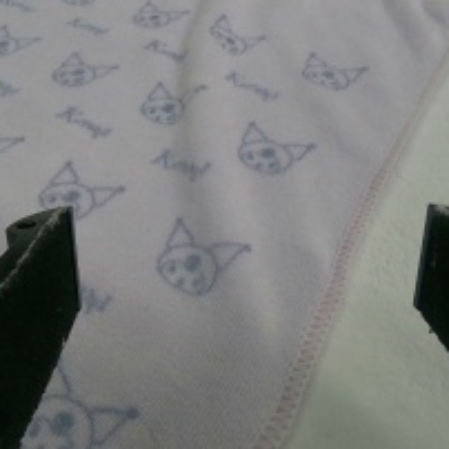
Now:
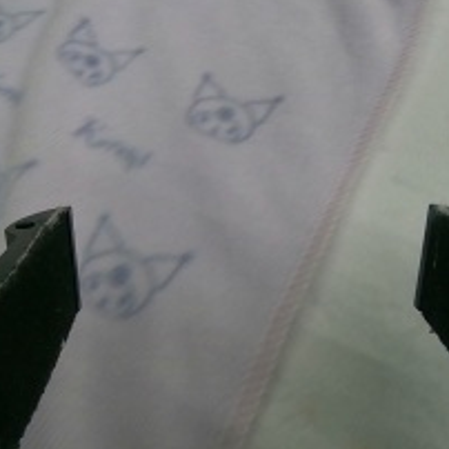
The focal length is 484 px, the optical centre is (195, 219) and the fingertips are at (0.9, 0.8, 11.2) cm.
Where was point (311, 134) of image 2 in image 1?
[390, 87]
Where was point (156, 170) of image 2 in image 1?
[285, 101]
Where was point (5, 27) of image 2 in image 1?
[162, 19]
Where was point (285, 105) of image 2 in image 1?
[369, 72]
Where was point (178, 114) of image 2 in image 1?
[296, 72]
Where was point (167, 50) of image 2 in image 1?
[283, 38]
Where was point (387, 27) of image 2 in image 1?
[436, 34]
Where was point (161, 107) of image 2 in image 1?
[282, 69]
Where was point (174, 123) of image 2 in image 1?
[293, 77]
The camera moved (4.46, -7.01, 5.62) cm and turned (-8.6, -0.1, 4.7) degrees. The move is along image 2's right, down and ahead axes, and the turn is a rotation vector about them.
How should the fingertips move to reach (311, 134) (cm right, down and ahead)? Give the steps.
Same point in image 1: (390, 87)
Lens distortion: small
Without the rotation = (390, 87) rotated by (8.6, 0.1, -4.7) degrees = (387, -12)
Parallax in y = -12 − 134 = -146 px
Pixels from centre = -12 − 219 = -231 px
Depth = (focal length × move down − pixels from centre × move ahead) ÷ parallax = (484 × (-7.01) − (-231) × 5.62) ÷ (-146) = (-3392.84 − (-1298.22)) ÷ (-146) = -2094.62 ÷ (-146) = 14.3 cm
Right of the camera = (x − centre x) × depth ÷ focal length = (311 − 195) × 14.3 ÷ 484 = 3.4 cm
Down from the camera = (y − centre y) × depth ÷ focal length = (134 − 219) × 14.3 ÷ 484 = -2.5 cm
From the fingertips = (right, down, depth) − fingertips = (3.4, -2.5, 14.3) − (0.9, 0.8, 11.2) = (2.5, -3.3, 3.1) cm
Would the fingertips close on that exact spot? no
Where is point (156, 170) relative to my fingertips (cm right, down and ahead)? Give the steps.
Same point in image 1: (285, 101)
Lens distortion: small
Without the rotation = (285, 101) rotated by (8.6, 0.1, -4.7) degrees = (277, 13)
Parallax in y = 13 − 170 = -157 px
Pixels from centre = 13 − 219 = -206 px
Depth = (focal length × move down − pixels from centre × move ahead) ÷ parallax = (484 × (-7.01) − (-206) × 5.62) ÷ (-157) = (-3392.84 − (-1157.72)) ÷ (-157) = -2235.12 ÷ (-157) = 14.2 cm
Right of the camera = (x − centre x) × depth ÷ focal length = (156 − 195) × 14.2 ÷ 484 = -1.1 cm
Down from the camera = (y − centre y) × depth ÷ focal length = (170 − 219) × 14.2 ÷ 484 = -1.4 cm
From the fingertips = (right, down, depth) − fingertips = (-1.1, -1.4, 14.2) − (0.9, 0.8, 11.2) = (-2.0, -2.2, 3.0) cm
Would the fingertips close on that exact spot? no
